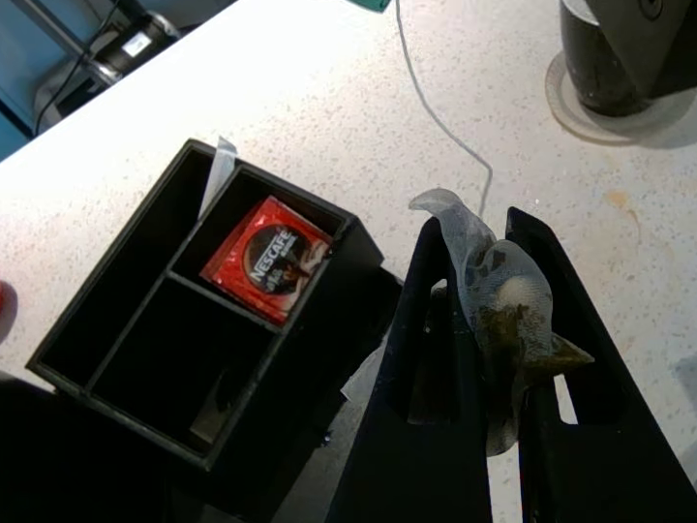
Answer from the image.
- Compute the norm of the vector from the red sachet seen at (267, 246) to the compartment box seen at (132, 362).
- 10.3 centimeters.
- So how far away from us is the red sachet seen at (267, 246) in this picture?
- 40.5 centimeters.
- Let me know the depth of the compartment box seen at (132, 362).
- 37.9 centimeters.
